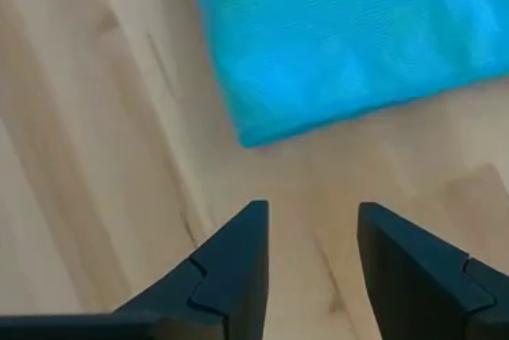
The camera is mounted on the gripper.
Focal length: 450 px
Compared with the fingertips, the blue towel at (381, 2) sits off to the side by 32 millimeters to the right.
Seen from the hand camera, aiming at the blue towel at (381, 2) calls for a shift up.
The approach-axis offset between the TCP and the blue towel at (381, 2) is 109 millimeters.
